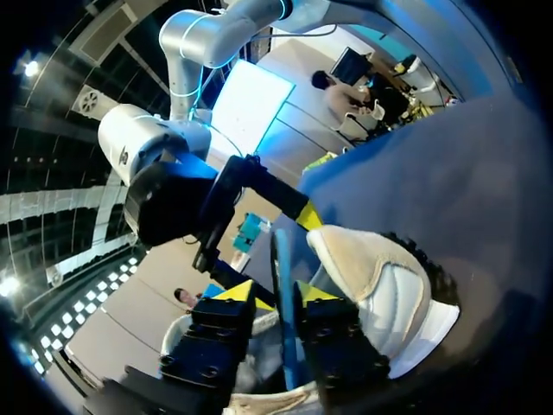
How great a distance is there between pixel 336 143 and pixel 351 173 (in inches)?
67.05

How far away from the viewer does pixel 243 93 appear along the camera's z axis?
153.9 centimetres

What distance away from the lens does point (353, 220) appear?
0.289 meters

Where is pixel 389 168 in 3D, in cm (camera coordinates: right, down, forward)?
(19.4, -7.4, 26.0)

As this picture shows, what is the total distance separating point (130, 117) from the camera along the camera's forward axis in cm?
16.2

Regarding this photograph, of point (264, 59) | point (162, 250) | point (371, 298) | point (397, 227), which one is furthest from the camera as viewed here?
point (162, 250)

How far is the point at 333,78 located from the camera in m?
1.882

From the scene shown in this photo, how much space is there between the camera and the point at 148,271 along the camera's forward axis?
6.582 feet

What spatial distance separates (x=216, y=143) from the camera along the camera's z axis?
1948mm

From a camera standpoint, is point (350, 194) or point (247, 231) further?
point (247, 231)

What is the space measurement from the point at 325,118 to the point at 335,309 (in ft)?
6.725

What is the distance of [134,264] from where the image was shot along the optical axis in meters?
4.794

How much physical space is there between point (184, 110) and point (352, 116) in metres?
1.533

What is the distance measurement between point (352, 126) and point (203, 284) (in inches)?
106.07

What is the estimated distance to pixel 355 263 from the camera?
0.079m

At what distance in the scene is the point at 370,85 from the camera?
1.524 m

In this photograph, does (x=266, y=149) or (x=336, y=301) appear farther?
(x=266, y=149)

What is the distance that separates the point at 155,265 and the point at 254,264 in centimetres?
212.8

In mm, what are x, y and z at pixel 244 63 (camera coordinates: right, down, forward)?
(-303, -1453, 1335)

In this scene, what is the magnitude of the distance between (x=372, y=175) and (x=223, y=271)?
0.297 m

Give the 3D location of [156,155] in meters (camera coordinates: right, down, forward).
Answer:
(-0.132, -0.063, 0.166)

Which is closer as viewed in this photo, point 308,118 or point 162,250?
point 308,118

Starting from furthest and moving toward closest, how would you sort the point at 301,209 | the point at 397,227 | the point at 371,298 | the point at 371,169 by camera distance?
the point at 371,169, the point at 397,227, the point at 301,209, the point at 371,298
